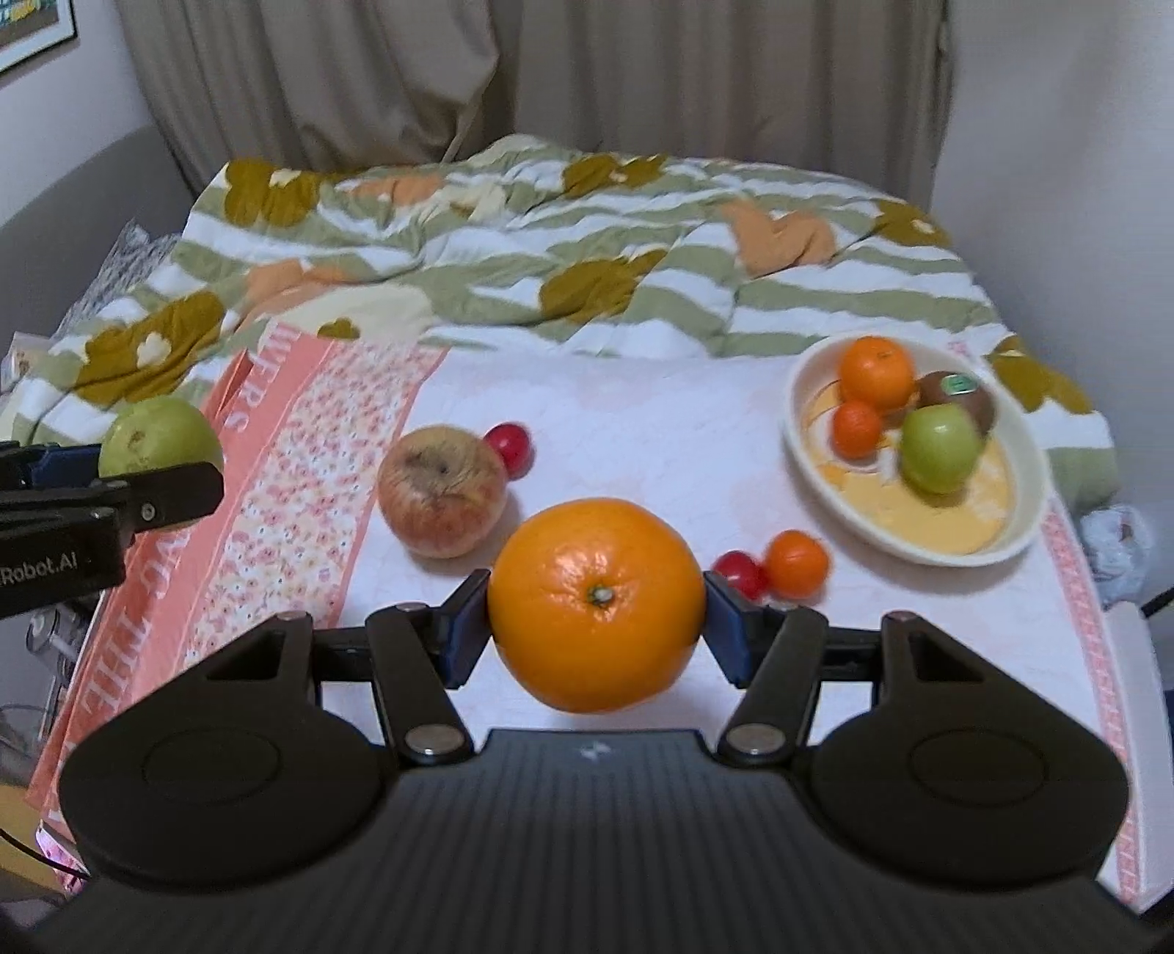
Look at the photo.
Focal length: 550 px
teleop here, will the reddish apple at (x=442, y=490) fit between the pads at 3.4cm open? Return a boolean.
False
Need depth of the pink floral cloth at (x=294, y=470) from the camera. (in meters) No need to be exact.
Estimated at 0.35m.
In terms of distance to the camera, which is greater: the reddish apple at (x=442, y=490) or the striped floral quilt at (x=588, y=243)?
The striped floral quilt is further away.
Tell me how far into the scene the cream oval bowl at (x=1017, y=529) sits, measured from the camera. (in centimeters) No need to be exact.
Around 26cm.
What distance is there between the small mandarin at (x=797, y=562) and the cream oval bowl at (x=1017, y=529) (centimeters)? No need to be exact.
Estimated: 16cm.
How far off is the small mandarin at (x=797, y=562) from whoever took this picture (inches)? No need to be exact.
Looks like 10in.
